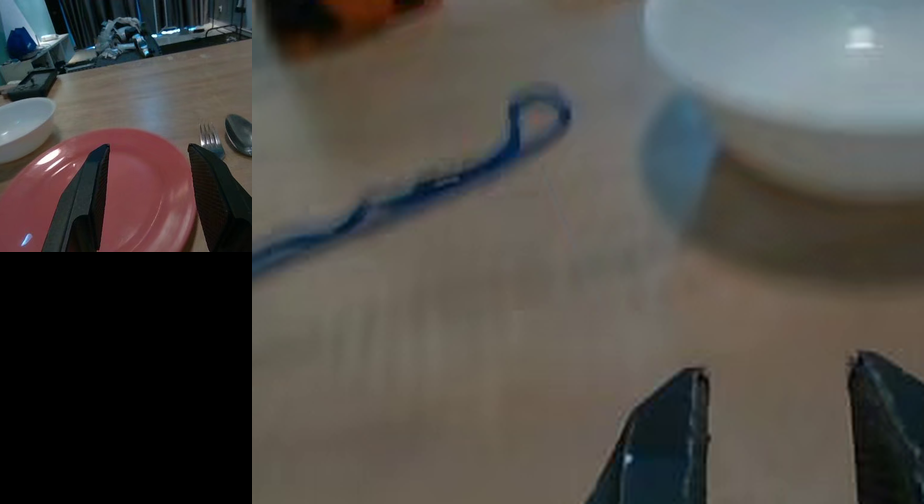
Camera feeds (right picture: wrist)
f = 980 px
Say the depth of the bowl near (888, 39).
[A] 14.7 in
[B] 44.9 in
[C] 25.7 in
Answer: [A]
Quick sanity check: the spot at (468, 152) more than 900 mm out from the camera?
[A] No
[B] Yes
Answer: [A]
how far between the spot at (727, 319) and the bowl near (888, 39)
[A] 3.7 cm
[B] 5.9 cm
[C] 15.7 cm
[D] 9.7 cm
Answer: [C]
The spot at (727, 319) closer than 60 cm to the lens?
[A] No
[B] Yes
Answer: [B]
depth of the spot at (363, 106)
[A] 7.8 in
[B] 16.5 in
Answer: [B]
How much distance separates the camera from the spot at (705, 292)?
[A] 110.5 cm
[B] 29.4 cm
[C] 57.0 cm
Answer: [B]
